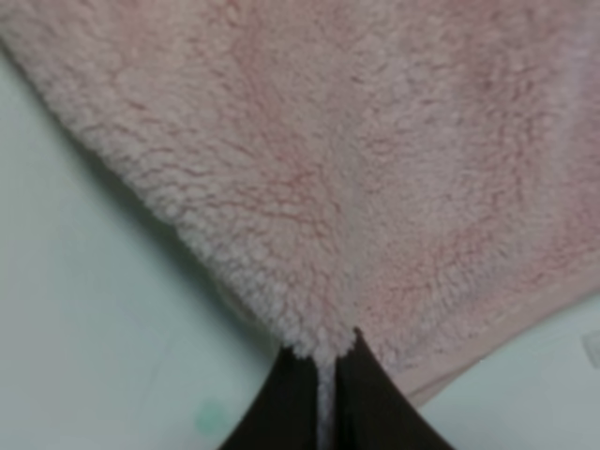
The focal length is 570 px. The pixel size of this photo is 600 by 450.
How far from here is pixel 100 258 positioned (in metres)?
0.141

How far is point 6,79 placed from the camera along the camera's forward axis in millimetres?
133

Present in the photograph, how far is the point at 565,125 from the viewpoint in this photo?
0.477ft

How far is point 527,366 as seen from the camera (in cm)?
16.1

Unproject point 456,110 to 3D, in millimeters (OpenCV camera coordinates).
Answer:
(38, -29, 140)

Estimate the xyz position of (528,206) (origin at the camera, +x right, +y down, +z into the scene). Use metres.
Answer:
(0.057, -0.005, 0.145)

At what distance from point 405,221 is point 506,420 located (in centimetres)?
6.8

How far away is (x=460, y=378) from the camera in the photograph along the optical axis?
0.158 meters

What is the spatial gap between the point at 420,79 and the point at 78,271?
9.5cm

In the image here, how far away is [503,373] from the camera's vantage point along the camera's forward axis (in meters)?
0.161

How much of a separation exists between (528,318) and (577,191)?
1.38 inches

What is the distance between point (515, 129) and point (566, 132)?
14 millimetres

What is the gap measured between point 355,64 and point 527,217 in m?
0.058

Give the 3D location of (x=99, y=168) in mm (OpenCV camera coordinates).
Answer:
(-48, -14, 138)

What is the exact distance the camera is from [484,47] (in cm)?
14.0

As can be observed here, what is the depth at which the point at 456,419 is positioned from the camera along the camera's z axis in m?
0.160

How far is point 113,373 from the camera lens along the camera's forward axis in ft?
0.473

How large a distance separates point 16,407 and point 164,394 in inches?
1.41
